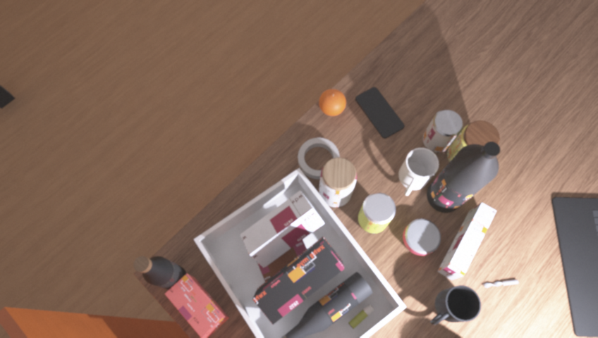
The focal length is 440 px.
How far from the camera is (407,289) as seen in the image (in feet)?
3.449

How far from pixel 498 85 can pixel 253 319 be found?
0.908 meters

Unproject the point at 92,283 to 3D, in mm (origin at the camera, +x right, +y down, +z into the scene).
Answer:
(-862, 479, 1853)

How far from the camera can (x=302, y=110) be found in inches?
83.51

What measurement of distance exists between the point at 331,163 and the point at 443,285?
39.7cm

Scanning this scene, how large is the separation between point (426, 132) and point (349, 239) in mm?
357

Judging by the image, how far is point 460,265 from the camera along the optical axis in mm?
984

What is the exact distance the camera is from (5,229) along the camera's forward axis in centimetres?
193.8

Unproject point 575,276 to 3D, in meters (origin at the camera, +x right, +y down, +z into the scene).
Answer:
(0.650, 0.253, 1.045)

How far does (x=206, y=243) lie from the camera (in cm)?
107.8

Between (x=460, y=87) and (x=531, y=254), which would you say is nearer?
(x=531, y=254)

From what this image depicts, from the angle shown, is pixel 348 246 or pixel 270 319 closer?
pixel 270 319

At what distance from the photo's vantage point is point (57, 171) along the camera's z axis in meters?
2.029

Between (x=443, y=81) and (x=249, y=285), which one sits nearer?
(x=249, y=285)

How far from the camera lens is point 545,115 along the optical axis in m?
1.205

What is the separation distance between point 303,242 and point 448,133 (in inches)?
17.22

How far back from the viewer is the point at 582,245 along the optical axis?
1070 millimetres
